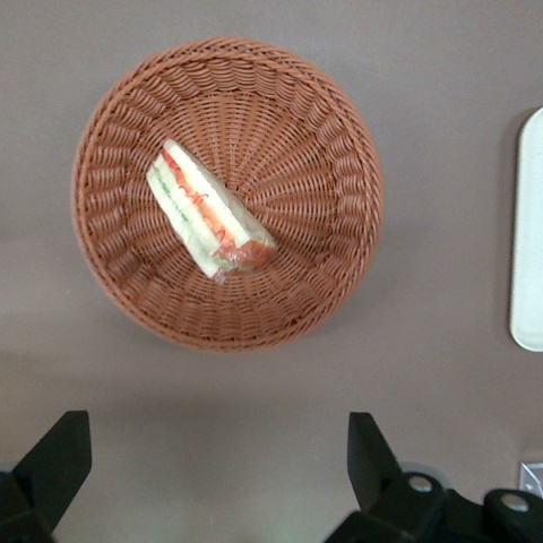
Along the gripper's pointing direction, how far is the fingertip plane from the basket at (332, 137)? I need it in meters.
0.278 m.

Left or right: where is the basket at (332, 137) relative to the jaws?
Right.

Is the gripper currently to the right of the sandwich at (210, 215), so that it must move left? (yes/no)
Yes.

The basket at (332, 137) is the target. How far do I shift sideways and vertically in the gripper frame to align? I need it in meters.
Right 0.086 m, up 0.141 m.

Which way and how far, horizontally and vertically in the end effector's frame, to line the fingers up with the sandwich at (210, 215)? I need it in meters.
Left 0.023 m, up 0.069 m.

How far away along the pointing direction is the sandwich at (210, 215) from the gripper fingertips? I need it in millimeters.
214 mm.

